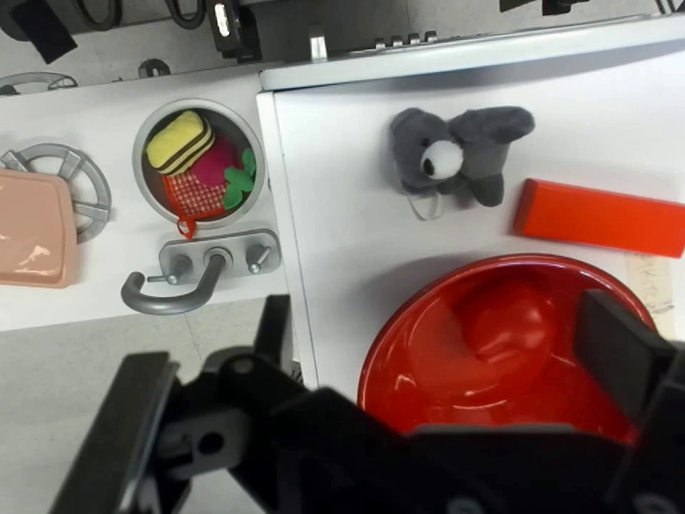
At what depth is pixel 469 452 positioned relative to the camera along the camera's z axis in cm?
9.0

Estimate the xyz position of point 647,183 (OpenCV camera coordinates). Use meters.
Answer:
(0.167, -0.040, 0.287)

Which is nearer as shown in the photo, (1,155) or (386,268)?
(386,268)

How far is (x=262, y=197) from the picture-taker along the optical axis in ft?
2.23

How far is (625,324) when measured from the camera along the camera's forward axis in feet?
0.44

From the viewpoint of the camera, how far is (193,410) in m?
0.11

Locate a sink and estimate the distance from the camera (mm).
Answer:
(140,160), 640 mm

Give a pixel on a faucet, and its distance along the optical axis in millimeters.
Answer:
[207,278], 600 millimeters

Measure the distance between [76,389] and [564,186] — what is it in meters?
1.26

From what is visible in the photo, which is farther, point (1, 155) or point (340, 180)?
point (1, 155)

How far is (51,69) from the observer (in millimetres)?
1016

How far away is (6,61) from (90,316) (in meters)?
0.63

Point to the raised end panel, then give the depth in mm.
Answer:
(500, 54), 214 mm

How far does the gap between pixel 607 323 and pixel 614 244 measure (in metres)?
0.16

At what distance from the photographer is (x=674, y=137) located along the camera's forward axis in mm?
278

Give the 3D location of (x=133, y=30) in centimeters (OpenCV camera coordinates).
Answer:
(-39.6, -42.9, 98.9)

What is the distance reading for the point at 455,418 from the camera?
0.33 m

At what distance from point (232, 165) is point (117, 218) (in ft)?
0.53

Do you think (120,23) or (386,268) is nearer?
(386,268)

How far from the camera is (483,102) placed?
0.879 feet

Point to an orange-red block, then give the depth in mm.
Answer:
(606, 218), 279 mm
